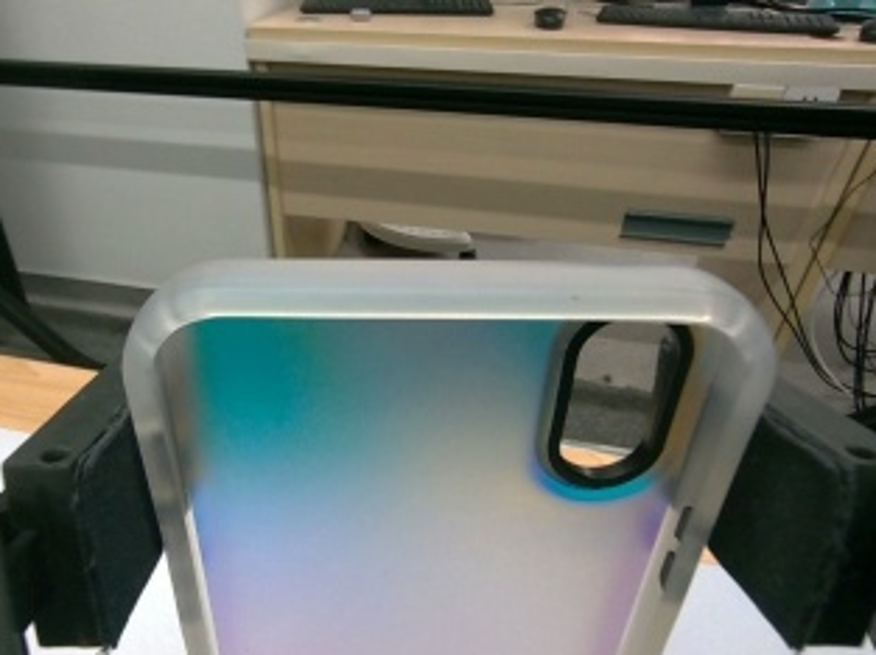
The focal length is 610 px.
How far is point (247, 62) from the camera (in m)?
1.263
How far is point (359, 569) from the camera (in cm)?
8.3
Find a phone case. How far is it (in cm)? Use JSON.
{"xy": [396, 538], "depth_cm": 8.0}
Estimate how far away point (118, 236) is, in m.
1.604
